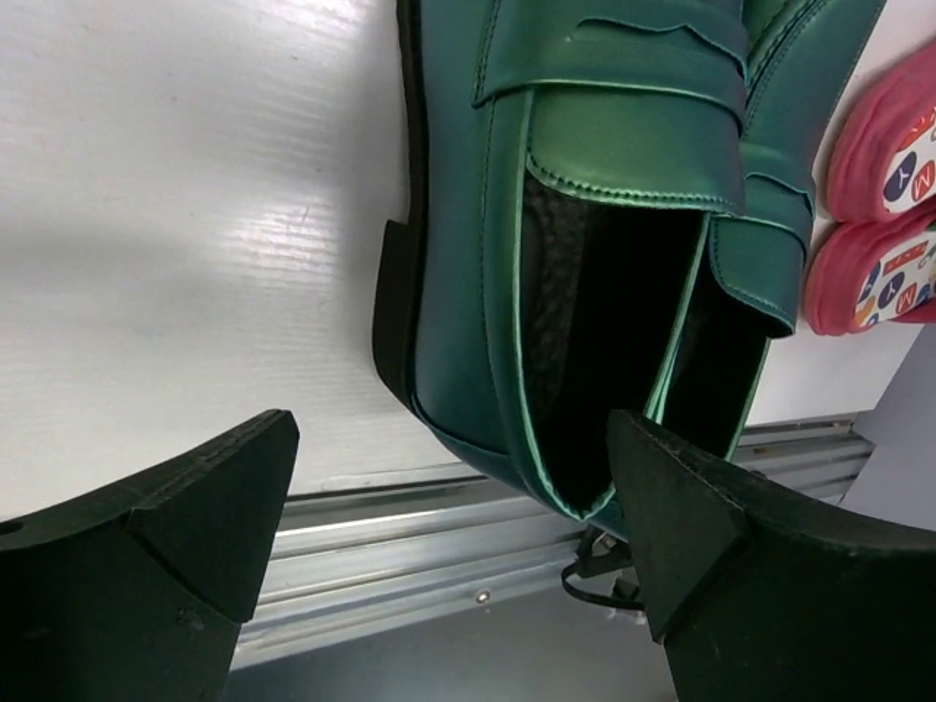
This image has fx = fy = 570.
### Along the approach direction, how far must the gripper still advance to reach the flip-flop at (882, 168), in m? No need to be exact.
0.19 m.

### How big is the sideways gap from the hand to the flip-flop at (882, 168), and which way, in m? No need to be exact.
0.23 m to the right.

